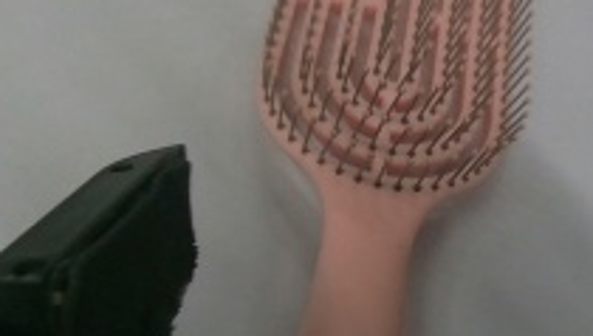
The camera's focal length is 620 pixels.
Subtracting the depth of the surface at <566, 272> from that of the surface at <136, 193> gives -7.8 cm.
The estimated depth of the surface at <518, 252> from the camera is 16.3 cm.
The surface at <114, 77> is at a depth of 17.2 cm.
